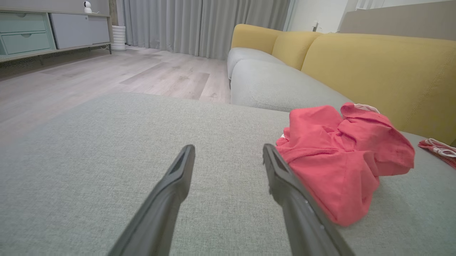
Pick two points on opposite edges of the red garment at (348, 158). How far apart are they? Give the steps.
Physical span ≈ 13.8 cm
Edges: (303, 109), (376, 188)
Apparent span = sqrt((376 - 303)^2 + (188 - 109)^2) = 108 px
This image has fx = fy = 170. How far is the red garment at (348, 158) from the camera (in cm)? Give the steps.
Distance = focal length * physical span / apparent span = 170 * 13.8 / 108 = 21.7 cm
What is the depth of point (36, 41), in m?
1.388
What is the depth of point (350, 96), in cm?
92.7
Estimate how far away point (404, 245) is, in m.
0.187
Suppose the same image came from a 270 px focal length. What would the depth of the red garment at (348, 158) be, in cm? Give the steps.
Distance = focal length * physical span / apparent span = 270 * 13.8 / 108 = 34.5 cm
